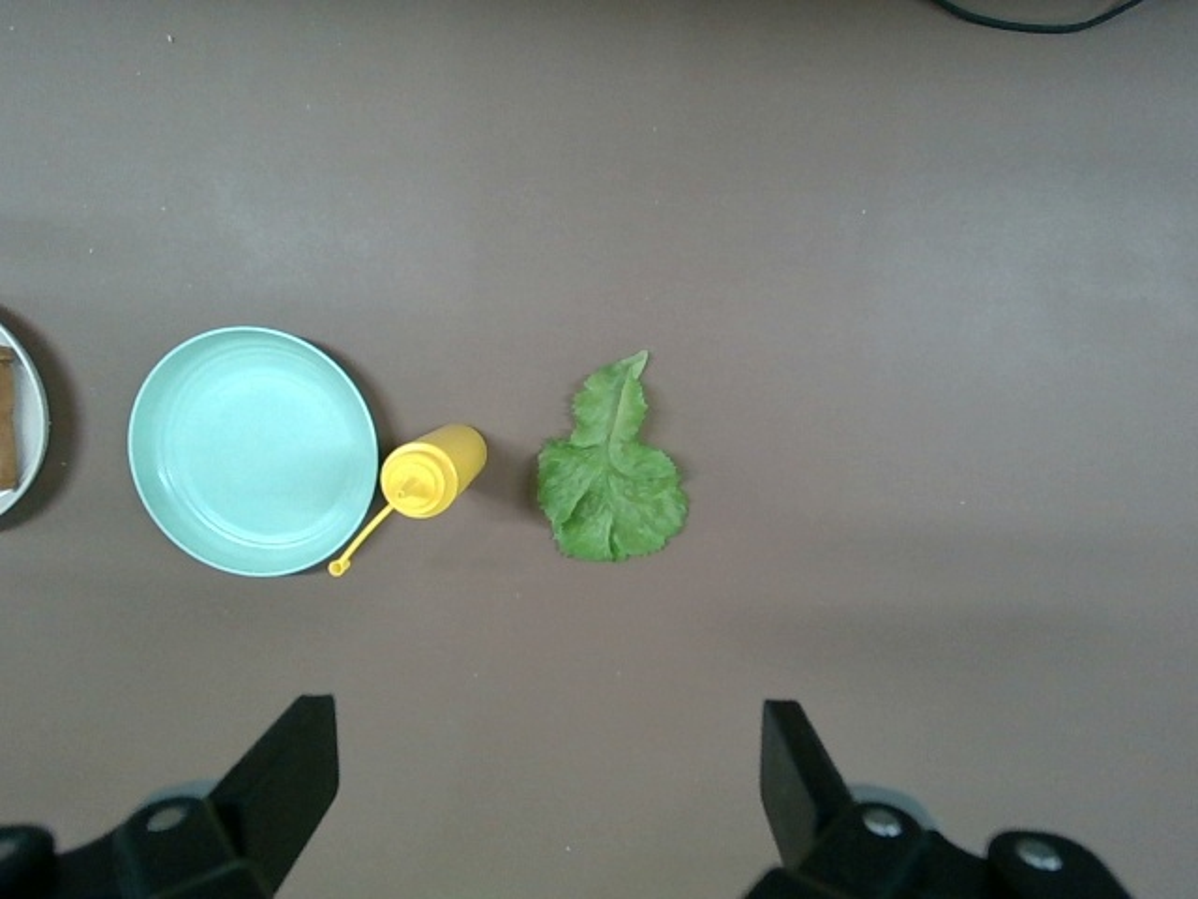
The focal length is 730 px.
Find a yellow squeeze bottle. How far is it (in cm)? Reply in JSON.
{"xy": [435, 471], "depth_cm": 43.7}
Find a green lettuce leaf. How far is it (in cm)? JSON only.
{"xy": [613, 478], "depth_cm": 57.4}
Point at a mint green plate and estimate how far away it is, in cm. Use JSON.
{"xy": [253, 452], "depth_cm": 58.5}
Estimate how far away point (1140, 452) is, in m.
0.576
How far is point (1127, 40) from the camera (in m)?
0.534
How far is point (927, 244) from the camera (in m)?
0.557
